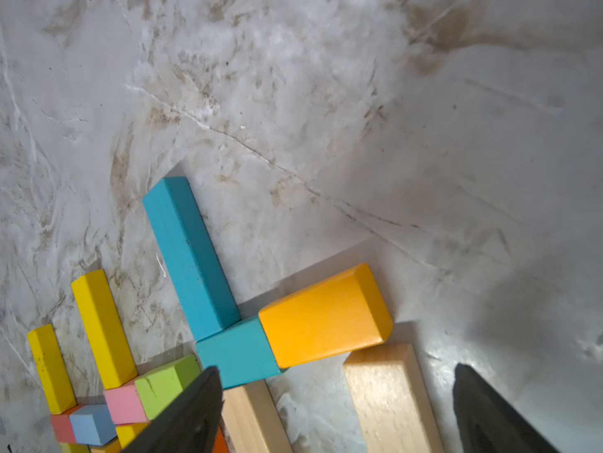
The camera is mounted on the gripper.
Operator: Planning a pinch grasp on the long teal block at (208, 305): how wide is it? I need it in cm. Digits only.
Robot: 3.2
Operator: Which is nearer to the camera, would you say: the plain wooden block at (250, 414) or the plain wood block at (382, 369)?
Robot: plain wood block
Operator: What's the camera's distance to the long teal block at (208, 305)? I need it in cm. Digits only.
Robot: 15.7
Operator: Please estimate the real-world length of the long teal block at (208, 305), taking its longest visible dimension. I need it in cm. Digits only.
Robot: 8.8
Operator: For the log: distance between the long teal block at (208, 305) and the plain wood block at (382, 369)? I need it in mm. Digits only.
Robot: 102
